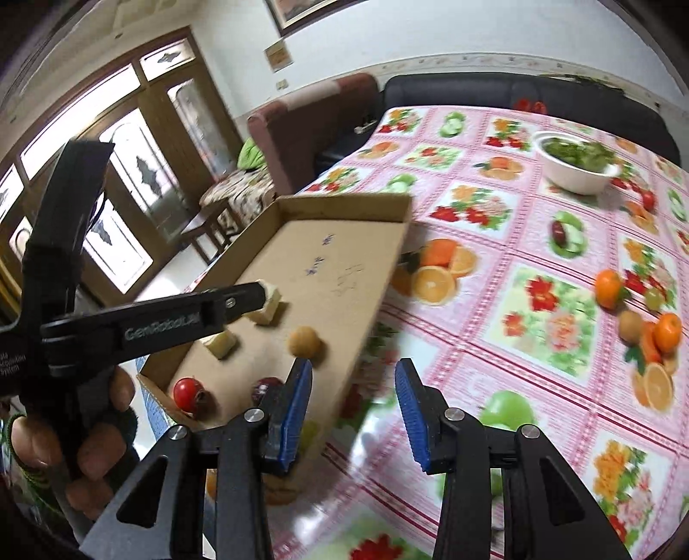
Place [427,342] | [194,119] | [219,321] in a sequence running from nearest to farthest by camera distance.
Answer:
[219,321] < [427,342] < [194,119]

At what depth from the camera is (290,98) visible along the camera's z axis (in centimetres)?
110.4

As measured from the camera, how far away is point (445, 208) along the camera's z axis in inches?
12.03

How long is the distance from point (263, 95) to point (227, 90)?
2.257 feet

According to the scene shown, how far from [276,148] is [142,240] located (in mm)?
2216

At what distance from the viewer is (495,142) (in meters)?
0.370

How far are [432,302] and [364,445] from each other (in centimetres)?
13.0

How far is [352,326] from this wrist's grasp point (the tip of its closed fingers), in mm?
95

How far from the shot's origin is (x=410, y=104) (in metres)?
1.259

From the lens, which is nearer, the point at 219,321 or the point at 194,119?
the point at 219,321

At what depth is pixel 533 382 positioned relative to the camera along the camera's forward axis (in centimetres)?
15.0

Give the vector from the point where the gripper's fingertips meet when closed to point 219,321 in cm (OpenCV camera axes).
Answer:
(-5.5, -2.7, -3.0)

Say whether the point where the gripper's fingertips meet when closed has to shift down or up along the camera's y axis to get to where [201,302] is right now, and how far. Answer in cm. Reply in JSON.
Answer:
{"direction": "up", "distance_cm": 3.4}

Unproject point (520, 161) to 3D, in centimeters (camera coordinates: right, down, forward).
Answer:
(28.0, -22.4, 33.2)

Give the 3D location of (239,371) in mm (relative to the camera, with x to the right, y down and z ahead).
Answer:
(-101, 67, 219)

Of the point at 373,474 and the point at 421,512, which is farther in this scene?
the point at 373,474

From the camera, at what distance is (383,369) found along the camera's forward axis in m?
0.195

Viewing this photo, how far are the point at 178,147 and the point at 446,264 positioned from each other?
325.2 centimetres

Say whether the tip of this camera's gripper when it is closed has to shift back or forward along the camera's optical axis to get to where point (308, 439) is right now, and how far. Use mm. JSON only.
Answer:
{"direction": "forward", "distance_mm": 20}

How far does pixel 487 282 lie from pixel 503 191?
168 millimetres

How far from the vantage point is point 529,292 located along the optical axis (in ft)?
0.645

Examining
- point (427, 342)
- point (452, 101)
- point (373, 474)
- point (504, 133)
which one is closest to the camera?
point (373, 474)

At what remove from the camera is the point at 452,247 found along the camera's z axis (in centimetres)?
25.9

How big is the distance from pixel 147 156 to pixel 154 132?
0.285m

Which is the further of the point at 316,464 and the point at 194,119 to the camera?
the point at 194,119

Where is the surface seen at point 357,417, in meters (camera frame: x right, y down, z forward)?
(0.004, 0.085, 0.175)

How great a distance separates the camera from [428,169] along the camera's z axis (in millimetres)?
379
